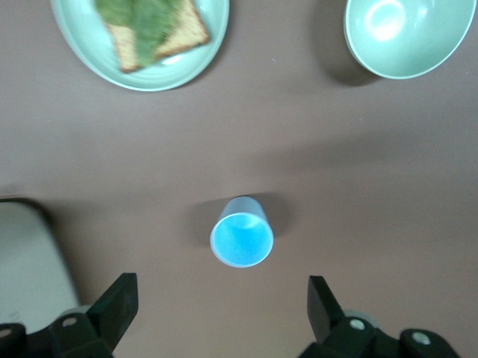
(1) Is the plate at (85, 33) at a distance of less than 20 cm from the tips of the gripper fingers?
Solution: nope
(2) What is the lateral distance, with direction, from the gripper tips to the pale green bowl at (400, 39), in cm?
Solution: 20.3 cm right
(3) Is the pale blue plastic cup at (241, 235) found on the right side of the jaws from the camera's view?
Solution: yep
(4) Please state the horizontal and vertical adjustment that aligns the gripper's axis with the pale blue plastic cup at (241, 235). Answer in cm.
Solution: 1.0 cm right, then 4.1 cm down
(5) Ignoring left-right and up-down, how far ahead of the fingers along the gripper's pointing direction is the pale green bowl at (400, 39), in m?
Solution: 0.204 m
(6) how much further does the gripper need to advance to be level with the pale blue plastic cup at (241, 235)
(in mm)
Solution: 266 mm
